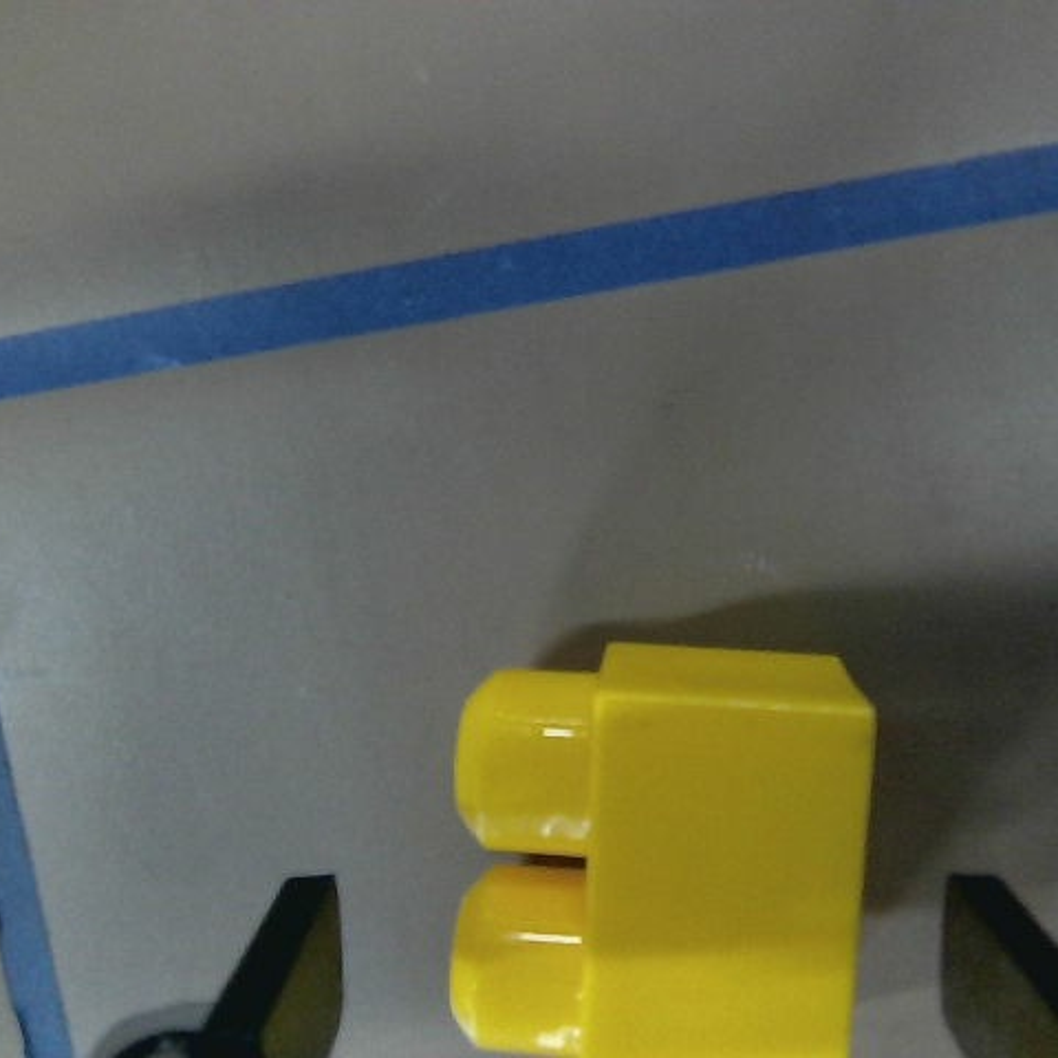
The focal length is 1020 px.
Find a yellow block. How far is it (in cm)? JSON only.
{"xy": [704, 776], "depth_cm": 13.7}
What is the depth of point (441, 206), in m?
0.164
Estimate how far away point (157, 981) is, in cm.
18.3
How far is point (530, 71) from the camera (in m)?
0.160
